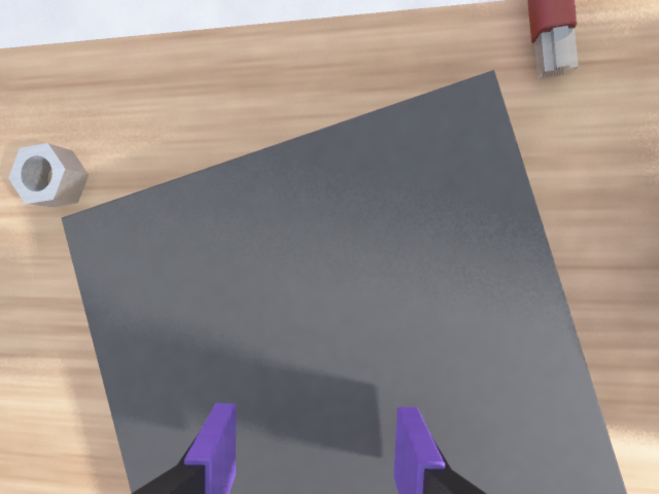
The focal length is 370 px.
Prompt: how much further does the gripper need to advance to be level with the box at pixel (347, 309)
(in inches)
Response: Along the tool axis, the box sits beyond the tool tip by 0.6 in.

Prompt: Robot self-check: advance 0.57 in in gripper direction; still short of the plug? Yes or no?
Response: Yes.

Prompt: What move do the gripper fingers need, in their own frame, to reach the nut (inches)?
Response: For the tool tip to get to the nut, move it 5.2 in left, 3.5 in up and 2.9 in forward.

Prompt: What lateral correction lines the TCP up with the plug (inches)?
Response: The left-right offset of the plug with respect to the end effector is 3.4 in right.

Prompt: Measure the gap from the fingertips to the spot at pixel (616, 383). (in inches)
Response: The distance from the fingertips to the spot at pixel (616, 383) is 4.7 in.

Prompt: Approach-axis distance from fingertips to the spot at pixel (490, 151), please. (in inches)
Response: For the fingertips to be even with the spot at pixel (490, 151), the arm must advance 0.5 in.

Prompt: Are you pointing at the box closely enough that the miss is under 0.98 in? Yes or no?
Response: No.

Prompt: How far away does the spot at pixel (467, 12) sit from the point where this was shot (inches)?
Response: The z-distance from the camera to the spot at pixel (467, 12) is 5.9 in.

